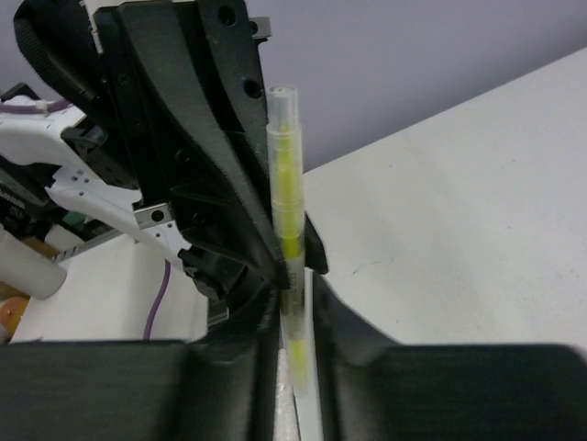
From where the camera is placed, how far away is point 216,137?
13.6 cm

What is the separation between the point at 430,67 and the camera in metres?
0.65

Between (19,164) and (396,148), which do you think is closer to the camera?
(19,164)

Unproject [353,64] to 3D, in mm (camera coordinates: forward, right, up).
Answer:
(624, 92, 280)

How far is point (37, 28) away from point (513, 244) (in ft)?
1.62

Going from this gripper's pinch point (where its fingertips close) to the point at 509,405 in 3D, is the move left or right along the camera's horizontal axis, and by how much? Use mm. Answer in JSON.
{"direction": "right", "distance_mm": 19}

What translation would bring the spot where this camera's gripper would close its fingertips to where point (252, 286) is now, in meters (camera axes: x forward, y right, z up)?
(0.347, -0.065, -0.064)

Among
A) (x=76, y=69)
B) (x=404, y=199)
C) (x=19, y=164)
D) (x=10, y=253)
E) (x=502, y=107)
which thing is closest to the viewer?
(x=76, y=69)

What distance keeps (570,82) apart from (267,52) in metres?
0.49

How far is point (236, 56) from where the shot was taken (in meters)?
0.15

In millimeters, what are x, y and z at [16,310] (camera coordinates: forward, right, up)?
(1876, -1500, -446)

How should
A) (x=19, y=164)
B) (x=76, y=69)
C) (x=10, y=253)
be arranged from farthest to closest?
1. (x=10, y=253)
2. (x=19, y=164)
3. (x=76, y=69)

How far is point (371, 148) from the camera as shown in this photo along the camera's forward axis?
2.216 ft

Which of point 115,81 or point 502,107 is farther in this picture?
point 502,107

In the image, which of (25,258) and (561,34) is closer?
(561,34)

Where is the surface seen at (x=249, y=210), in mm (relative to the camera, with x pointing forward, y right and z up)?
(126, -18, 5)

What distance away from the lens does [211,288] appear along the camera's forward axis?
451mm

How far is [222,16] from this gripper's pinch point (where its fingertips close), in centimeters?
11.1

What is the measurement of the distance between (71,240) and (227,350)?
2.56 metres

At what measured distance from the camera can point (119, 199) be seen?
435 mm

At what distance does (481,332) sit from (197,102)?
389mm

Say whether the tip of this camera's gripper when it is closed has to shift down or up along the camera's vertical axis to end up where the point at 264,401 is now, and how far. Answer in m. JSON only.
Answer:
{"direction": "down", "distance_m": 0.018}

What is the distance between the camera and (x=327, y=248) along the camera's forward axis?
565mm

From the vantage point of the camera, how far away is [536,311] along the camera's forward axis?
0.39 metres

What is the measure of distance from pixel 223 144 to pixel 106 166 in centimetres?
18.6

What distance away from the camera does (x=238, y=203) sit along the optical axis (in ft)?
0.43

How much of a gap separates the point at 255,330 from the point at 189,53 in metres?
0.12
